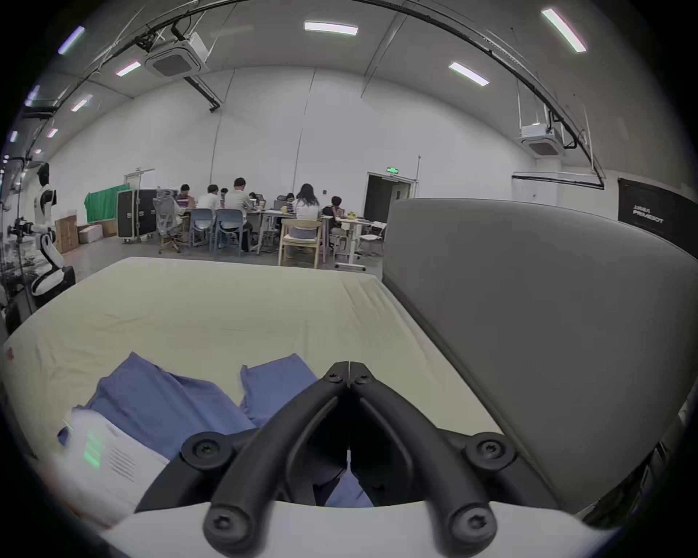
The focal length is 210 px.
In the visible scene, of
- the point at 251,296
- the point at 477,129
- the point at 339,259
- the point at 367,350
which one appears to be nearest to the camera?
the point at 367,350

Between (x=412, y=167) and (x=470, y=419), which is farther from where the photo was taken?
(x=412, y=167)

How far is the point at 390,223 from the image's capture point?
1212mm

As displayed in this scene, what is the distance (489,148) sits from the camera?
573.7cm

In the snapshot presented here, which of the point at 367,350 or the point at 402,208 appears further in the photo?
the point at 402,208

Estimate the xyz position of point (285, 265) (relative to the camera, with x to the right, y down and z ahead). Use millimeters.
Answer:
(-959, -207, 3023)

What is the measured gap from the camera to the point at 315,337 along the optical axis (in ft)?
2.086

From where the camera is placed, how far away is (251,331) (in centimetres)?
60.8

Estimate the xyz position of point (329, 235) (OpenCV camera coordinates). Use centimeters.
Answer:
(-35.3, -79.5, 371.9)

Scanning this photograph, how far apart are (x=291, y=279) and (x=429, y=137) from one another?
22.715 feet

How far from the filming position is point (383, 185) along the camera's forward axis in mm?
6303

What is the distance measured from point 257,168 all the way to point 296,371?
607.6 centimetres

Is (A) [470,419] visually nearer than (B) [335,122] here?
Yes

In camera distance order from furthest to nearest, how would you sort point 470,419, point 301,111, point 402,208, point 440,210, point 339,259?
1. point 301,111
2. point 339,259
3. point 402,208
4. point 440,210
5. point 470,419

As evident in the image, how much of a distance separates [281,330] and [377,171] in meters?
6.055

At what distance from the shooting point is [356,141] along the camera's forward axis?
202.67 inches

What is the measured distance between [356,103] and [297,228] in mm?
4994

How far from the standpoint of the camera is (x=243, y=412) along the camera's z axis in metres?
0.334

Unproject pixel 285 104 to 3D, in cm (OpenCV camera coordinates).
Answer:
(-181.6, -501.2, 436.7)

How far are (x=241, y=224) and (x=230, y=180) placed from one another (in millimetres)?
3422

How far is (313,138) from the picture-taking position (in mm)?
4911

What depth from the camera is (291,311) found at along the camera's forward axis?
0.772 m

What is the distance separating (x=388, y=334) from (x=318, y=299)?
1.178ft
